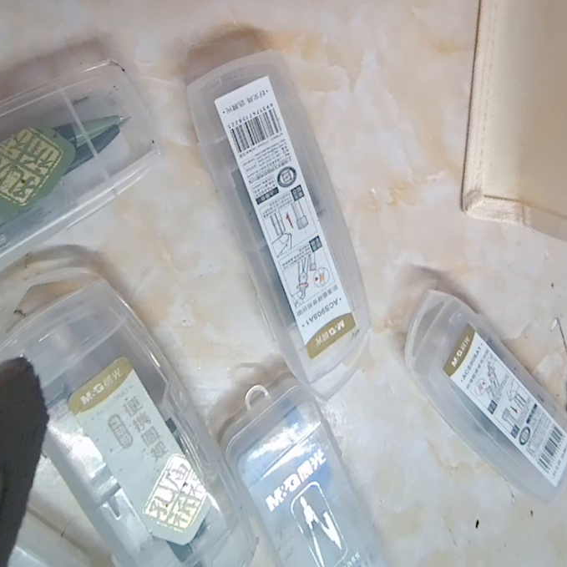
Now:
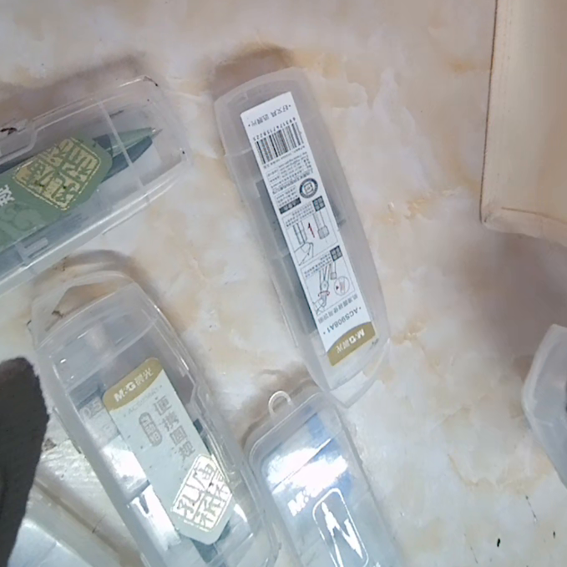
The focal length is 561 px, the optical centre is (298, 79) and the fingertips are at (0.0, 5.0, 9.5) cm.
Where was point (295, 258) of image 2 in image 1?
[273, 250]
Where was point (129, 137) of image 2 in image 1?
[94, 126]
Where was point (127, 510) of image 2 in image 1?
[96, 514]
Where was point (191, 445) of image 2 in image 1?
[164, 445]
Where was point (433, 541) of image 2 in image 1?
[412, 526]
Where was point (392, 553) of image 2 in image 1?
[371, 541]
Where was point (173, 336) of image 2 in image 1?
[144, 333]
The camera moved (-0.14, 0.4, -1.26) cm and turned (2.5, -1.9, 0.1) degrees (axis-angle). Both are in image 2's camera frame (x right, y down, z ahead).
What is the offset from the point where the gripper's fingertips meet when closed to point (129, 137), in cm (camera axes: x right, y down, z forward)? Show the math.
In image 1: (94, 126)
Lens distortion: small
Corrected for the turn = (94, 126) rotated by (-2.5, 1.9, -0.1) degrees = (114, 150)
Shift in x = 114 − 129 = -15 px
Pixels from centre = 114 − 298 = -184 px
Depth = (focal length × move right − pixels from centre × move ahead) / shift = (561 × (-0.14) − (-184) × (-1.26)) / (-15) = (-78.54 − 231.84) / (-15) = -310.38 / (-15) = 20.7 cm
Right of the camera = (x − centre x) × depth / focal length = (129 − 298) × 20.7 / 561 = -6.2 cm
Down from the camera = (y − centre y) × depth / focal length = (137 − 79) × 20.7 / 561 = 2.1 cm
Offset = (right, down, depth) − fingertips = (-6.2, 2.1, 20.7) − (0.0, 5.0, 9.5) = (-6.2, -2.9, 11.2) cm
If I closed now, would that point be between the fingertips? no
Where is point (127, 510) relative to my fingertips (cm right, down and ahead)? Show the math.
In image 1: (96, 514)
Lens distortion: small
Corrected for the turn = (96, 514) rotated by (-2.5, 1.9, -0.1) degrees = (111, 550)
Shift in y = 550 − 510 = 40 px
Pixels from centre = 550 − 79 = 471 px
Depth = (focal length × move down − pixels from centre × move ahead) / shift = (561 × 0.4 − 471 × (-1.26)) / 40 = (224.4 − (-593.46)) / 40 = 817.86 / 40 = 20.4 cm
Right of the camera ≈ -6.3 cm
Down from the camera ≈ 14.7 cm
Offset = (right, down, depth) − fingertips = (-6.3, 14.7, 20.4) − (0.0, 5.0, 9.5) = (-6.3, 9.7, 10.9) cm
If I closed now, would that point be between the fingertips? no
